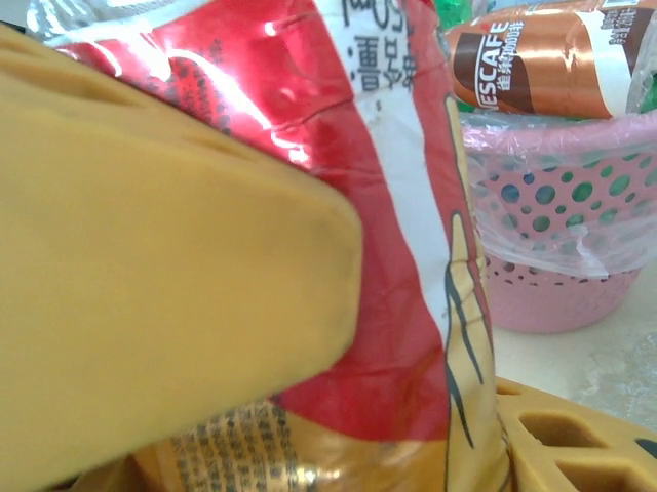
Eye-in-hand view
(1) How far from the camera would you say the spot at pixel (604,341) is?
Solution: 0.376 meters
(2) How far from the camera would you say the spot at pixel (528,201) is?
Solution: 0.249 meters
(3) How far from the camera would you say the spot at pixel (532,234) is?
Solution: 0.272 meters
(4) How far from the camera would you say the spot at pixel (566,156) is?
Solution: 0.207 meters
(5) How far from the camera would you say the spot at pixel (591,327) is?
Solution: 0.388 meters
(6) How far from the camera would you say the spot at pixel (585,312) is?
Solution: 0.362 meters
